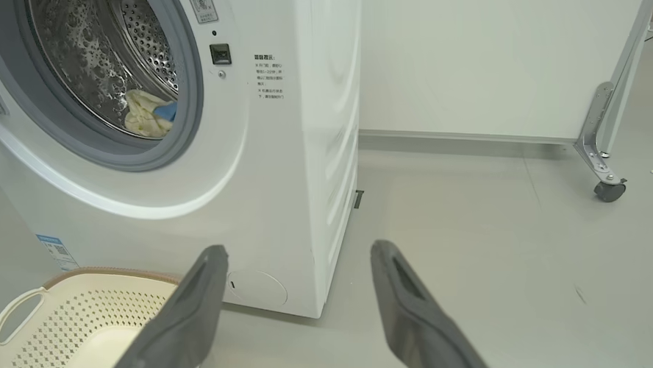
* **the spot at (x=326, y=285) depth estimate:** 64 cm.
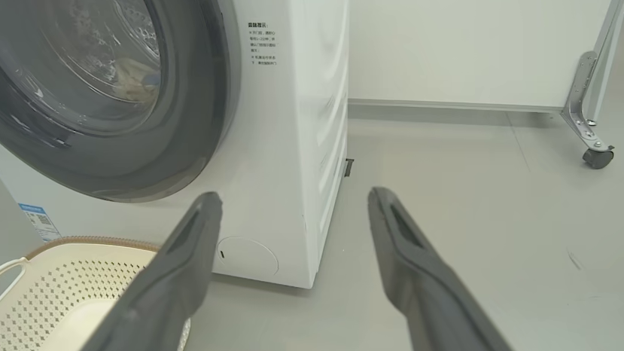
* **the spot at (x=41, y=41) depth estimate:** 53 cm.
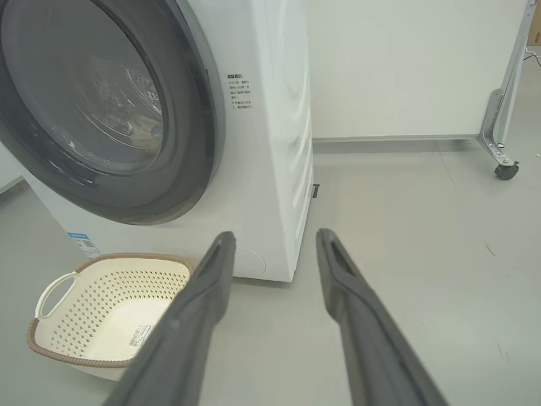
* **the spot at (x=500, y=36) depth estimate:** 79 cm.
